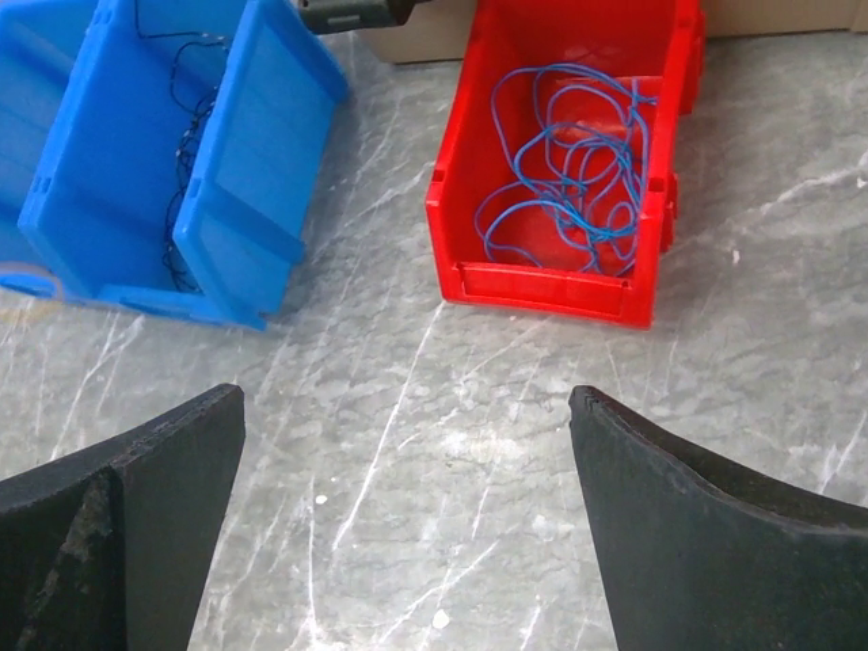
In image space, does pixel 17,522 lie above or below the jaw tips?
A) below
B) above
A

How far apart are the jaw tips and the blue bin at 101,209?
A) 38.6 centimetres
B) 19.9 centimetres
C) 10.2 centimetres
A

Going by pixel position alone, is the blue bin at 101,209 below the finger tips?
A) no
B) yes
A

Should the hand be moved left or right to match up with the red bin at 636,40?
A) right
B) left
A

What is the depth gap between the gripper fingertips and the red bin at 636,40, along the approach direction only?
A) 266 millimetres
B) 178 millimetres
A

